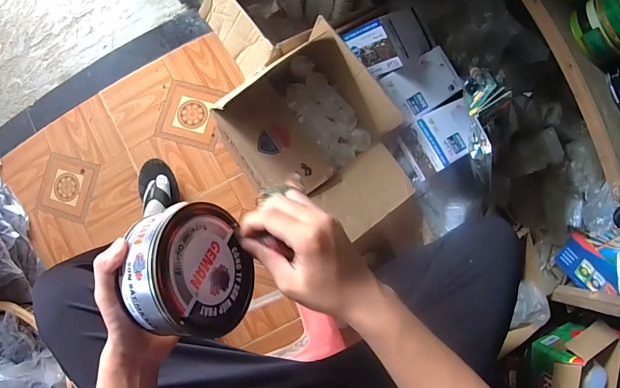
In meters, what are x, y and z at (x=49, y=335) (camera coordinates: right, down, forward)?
(-0.321, 0.174, 0.376)

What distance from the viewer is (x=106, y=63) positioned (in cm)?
93.6

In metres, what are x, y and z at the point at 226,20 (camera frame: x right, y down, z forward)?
(-0.171, -0.405, 0.813)

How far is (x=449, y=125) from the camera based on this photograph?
712 millimetres

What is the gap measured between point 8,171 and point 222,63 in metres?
0.689

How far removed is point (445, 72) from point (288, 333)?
704 millimetres

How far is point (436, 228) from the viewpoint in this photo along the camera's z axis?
2.620 feet

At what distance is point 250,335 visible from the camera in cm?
92.4

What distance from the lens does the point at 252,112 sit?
2.396 feet

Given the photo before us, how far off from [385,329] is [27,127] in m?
1.077

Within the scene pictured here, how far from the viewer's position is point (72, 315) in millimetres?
380

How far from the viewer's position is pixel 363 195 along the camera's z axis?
74.5 centimetres

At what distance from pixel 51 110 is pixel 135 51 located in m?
0.292

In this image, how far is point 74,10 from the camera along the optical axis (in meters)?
0.980

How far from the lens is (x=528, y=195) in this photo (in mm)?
814

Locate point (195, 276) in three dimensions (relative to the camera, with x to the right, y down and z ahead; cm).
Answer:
(-8.9, 6.5, 28.7)
